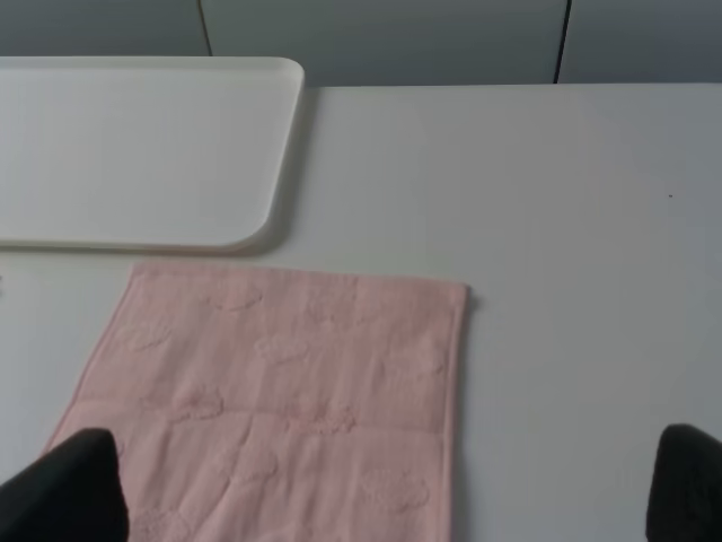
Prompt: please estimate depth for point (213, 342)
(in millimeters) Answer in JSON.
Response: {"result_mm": 457}

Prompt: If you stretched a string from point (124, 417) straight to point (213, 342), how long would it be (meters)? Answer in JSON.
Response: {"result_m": 0.071}

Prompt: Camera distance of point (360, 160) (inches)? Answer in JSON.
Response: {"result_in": 22.8}

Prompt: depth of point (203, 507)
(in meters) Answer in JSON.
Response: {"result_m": 0.381}

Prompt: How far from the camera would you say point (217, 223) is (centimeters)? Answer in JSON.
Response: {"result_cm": 54.3}

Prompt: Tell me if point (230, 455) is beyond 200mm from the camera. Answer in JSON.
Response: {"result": true}

